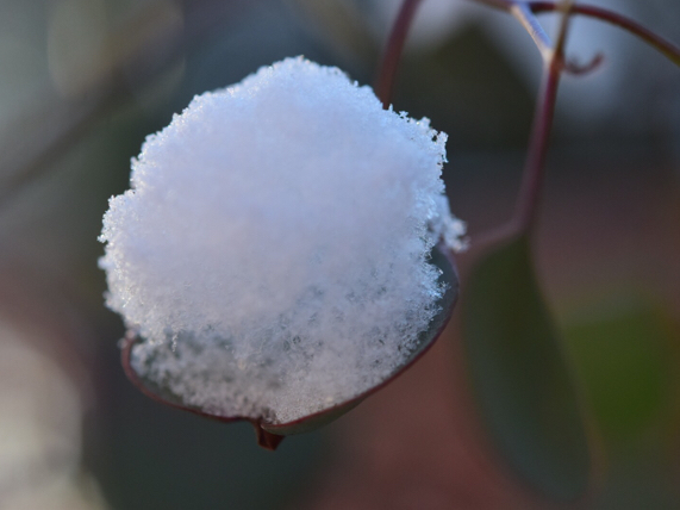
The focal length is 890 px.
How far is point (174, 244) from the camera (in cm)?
7.1
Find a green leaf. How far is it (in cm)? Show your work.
Location: (524, 374)
Endpoints: (491, 253), (560, 498)
Size in the image = √((560 - 491)² + (498 - 253)²) = 255 px
Physical size ≈ 3.2 cm
Depth = focal length · physical size / size in the image = 890 · 3.2 / 255 = 11.2 cm
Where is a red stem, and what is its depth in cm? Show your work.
Location: (538, 148)
Endpoints: (519, 231), (557, 55)
Size in the image = √((557 - 519)² + (231 - 55)²) = 180 px
Physical size ≈ 2.2 cm
Depth = focal length · physical size / size in the image = 890 · 2.2 / 180 = 10.9 cm
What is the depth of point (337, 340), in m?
0.073
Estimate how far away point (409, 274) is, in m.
0.073
